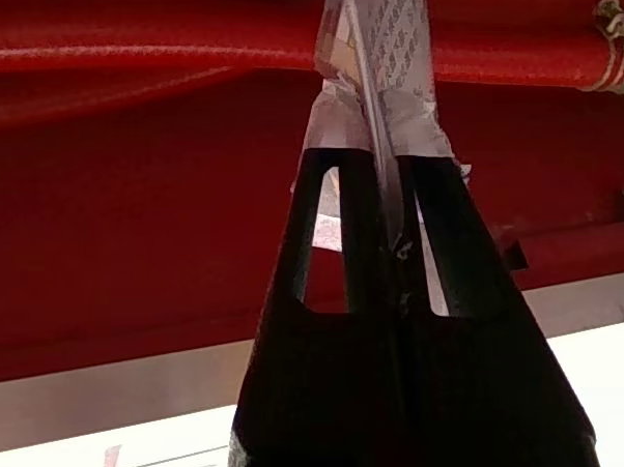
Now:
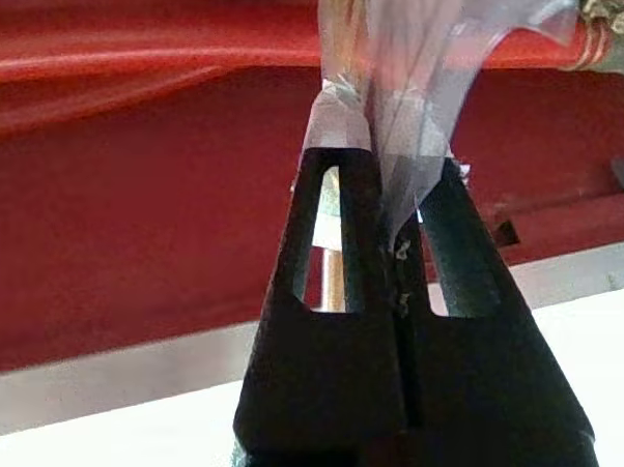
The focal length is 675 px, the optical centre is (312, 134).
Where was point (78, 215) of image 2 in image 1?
[70, 218]
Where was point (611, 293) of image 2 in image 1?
[619, 324]
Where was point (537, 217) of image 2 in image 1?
[545, 242]
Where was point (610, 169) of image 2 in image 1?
[620, 195]
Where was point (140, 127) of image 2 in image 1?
[140, 129]
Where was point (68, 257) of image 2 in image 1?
[59, 261]
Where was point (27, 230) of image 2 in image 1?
[16, 231]
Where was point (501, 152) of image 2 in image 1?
[510, 174]
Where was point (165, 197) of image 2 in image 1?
[163, 202]
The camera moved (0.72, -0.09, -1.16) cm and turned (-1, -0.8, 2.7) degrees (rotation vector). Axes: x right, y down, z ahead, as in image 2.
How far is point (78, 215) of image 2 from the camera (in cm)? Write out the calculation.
Same point in image 1: (70, 218)
Lens distortion: small
Corrected for the turn = (70, 218) rotated by (1, 0.8, -2.7) degrees = (85, 217)
Parallax in x = 85 - 78 = 7 px, too small to triangulate
Estimated depth ≈ 27.9 cm
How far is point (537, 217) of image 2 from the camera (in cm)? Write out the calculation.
Same point in image 1: (545, 242)
Lens distortion: small
Corrected for the turn = (545, 242) rotated by (1, 0.8, -2.7) degrees = (560, 219)
Parallax in x = 560 - 537 = 23 px
Pixels from centre = 560 - 312 = 248 px
Depth = (focal length · move right - pixels from centre · move ahead) / parallax = (675 · 0.72 - 248 · (-1.16)) / 23 = (486 - (-287.68)) / 23 = 773.68 / 23 = 33.6 cm
